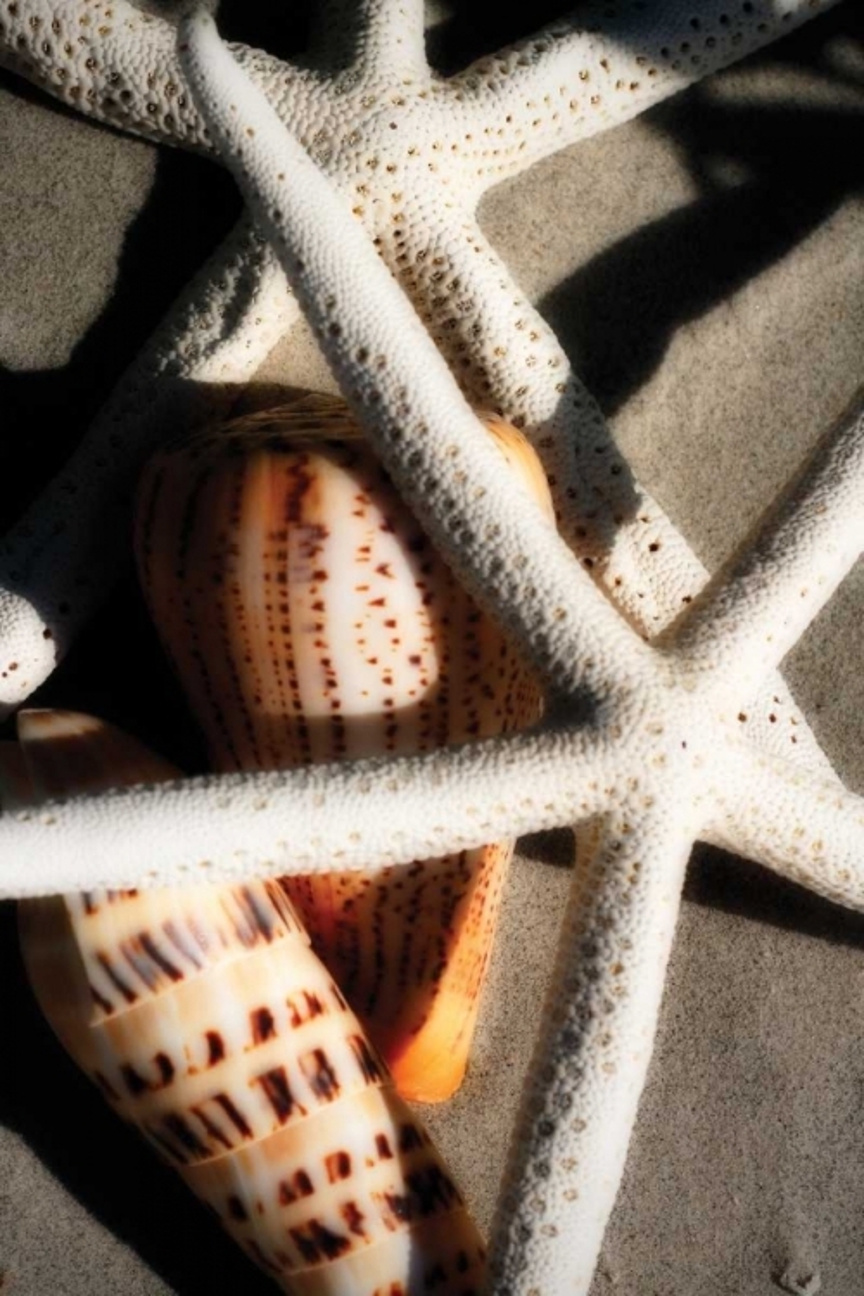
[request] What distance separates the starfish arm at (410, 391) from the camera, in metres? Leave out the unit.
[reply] 0.140
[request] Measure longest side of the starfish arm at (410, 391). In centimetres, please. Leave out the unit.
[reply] 6.2
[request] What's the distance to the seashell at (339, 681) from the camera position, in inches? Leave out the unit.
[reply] 6.0
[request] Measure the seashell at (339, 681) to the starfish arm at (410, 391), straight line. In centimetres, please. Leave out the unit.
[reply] 2.7
